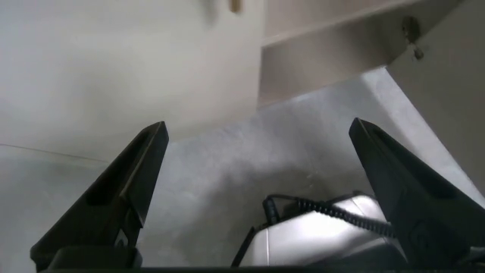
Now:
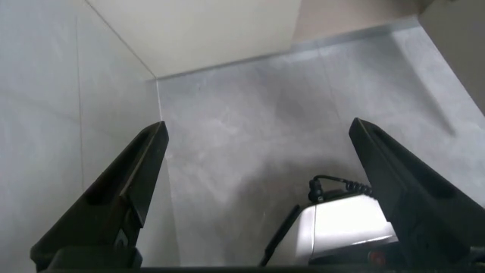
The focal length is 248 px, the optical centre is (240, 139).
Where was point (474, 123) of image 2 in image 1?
[452, 167]
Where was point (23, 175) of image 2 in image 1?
out of view
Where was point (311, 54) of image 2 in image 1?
[279, 105]
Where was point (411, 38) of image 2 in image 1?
[382, 79]
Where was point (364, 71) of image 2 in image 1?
[337, 120]
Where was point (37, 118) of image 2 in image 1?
out of view
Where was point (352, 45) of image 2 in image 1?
[322, 93]
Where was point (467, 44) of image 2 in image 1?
[440, 105]
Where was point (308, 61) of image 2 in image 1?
[277, 114]
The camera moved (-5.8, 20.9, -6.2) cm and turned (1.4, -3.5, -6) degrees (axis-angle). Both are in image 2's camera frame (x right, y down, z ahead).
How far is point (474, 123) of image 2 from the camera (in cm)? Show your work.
Match in image 1: (452, 167)
Lens distortion: too large to triangulate
Depth by eye ≈ 72.5 cm
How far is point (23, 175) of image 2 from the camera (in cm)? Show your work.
Match in image 1: out of view, so can't triangulate
Depth by eye ≈ 28.5 cm
